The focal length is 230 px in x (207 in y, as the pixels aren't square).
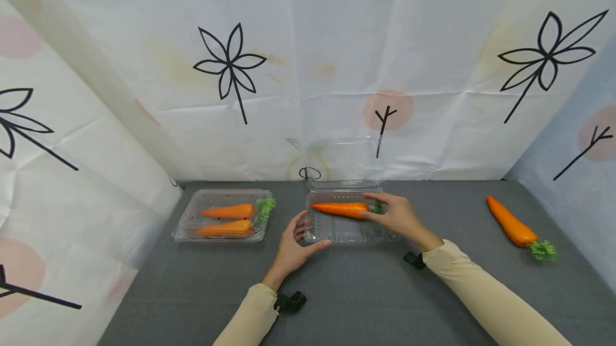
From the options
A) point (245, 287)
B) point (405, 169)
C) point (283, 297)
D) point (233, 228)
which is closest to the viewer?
point (283, 297)

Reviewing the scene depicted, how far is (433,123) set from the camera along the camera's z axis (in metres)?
0.542

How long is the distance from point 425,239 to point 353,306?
209mm

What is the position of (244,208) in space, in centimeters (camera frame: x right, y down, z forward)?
(-17.2, 10.7, 59.4)

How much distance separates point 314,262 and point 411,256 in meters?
0.209

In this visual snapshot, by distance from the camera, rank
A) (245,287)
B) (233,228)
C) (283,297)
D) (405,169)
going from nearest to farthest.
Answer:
(283,297)
(245,287)
(233,228)
(405,169)

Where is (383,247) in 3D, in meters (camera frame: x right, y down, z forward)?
(0.175, 0.197, 0.533)

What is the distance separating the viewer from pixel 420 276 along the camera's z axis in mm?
476

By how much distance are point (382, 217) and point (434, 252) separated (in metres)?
0.119

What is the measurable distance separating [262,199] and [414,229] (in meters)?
0.350

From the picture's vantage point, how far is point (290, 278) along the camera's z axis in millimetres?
500

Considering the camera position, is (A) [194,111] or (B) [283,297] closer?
(B) [283,297]

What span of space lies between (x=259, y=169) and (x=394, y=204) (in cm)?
40.8

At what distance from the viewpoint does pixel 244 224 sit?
22.15 inches

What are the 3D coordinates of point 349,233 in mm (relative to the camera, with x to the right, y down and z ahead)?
(100, 168, 562)

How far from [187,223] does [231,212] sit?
0.343 feet

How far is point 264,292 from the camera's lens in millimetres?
413

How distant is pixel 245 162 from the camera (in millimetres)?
668

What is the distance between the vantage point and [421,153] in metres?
0.603

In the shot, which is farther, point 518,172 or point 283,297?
point 518,172

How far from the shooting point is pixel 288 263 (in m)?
0.450

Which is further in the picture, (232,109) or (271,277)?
(232,109)

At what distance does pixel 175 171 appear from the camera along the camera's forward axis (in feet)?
2.336
